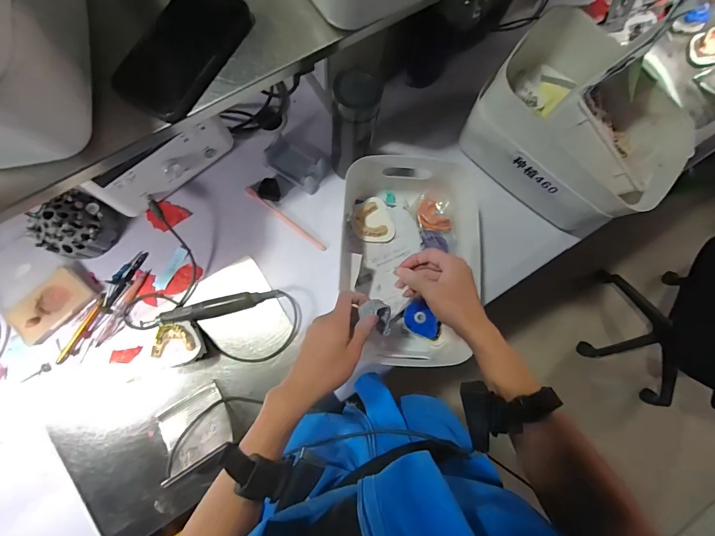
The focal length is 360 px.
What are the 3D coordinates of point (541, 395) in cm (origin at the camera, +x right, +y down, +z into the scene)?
(20.1, 14.0, 39.0)

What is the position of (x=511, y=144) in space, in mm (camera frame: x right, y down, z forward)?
(238, -190, 552)

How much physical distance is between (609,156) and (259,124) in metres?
0.558

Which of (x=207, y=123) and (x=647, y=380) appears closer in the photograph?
(x=207, y=123)

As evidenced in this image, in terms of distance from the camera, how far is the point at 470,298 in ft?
1.437

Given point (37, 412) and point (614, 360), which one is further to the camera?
point (614, 360)

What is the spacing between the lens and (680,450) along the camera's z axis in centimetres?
139.6

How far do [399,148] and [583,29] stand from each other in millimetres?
323

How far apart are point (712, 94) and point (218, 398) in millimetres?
1051

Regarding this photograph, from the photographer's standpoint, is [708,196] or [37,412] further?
[708,196]

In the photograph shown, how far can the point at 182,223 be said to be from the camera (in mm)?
609

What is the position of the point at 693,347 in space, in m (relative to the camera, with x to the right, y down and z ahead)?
(1.195, 0.282, 1.271)

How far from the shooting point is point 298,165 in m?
0.643

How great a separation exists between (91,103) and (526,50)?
59.9 centimetres

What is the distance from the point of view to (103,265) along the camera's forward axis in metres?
0.596

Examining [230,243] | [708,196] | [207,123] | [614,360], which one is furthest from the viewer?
[614,360]

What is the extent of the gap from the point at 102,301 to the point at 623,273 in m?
1.800

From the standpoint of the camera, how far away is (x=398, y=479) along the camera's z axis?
11.19 inches

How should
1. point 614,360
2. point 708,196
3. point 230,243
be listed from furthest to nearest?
point 614,360 → point 708,196 → point 230,243

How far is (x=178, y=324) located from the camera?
0.549m

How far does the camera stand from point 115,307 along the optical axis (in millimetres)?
590

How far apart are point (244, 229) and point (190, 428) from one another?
12.93 inches

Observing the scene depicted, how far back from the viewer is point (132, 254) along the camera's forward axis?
0.604 metres
